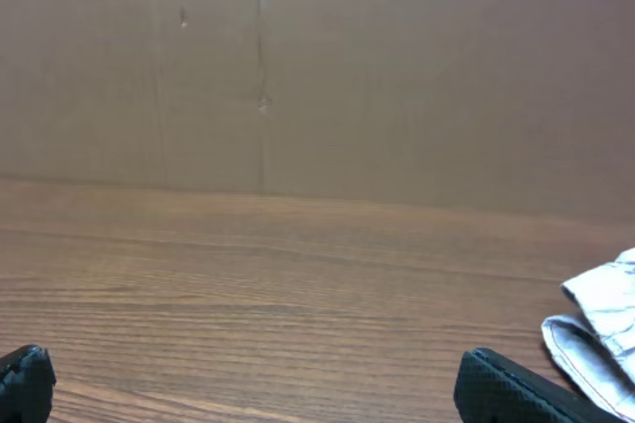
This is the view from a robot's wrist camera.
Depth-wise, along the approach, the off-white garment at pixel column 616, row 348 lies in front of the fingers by 6.3 in.
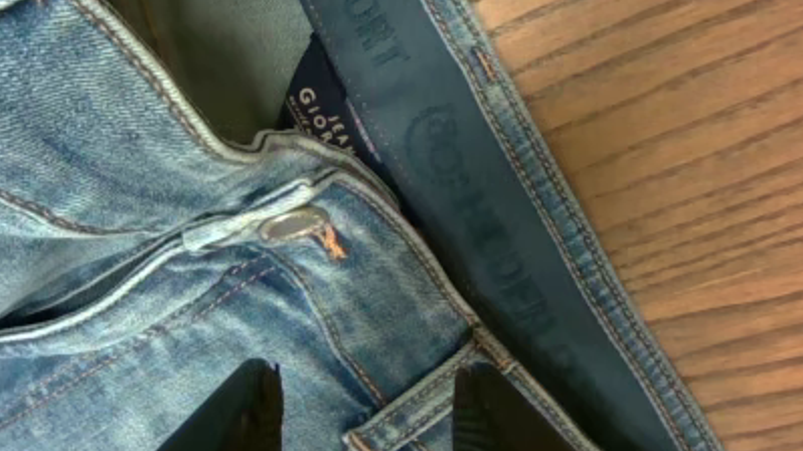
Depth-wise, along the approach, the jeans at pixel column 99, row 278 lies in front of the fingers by 3.3 in.
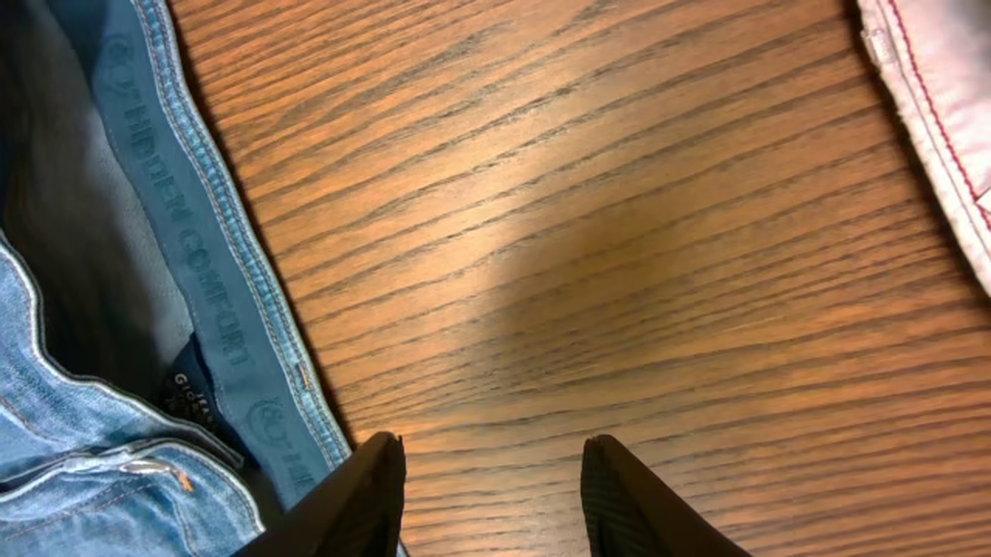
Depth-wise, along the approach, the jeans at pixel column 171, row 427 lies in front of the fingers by 2.7 in.
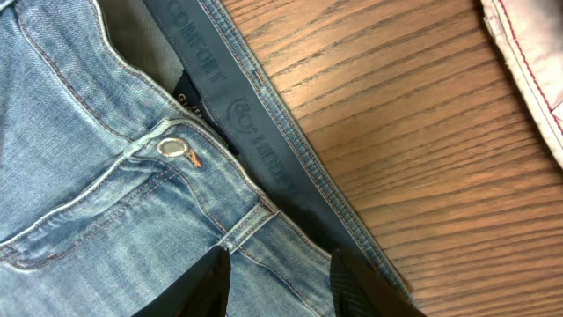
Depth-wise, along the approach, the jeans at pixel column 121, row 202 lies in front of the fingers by 3.2 in.
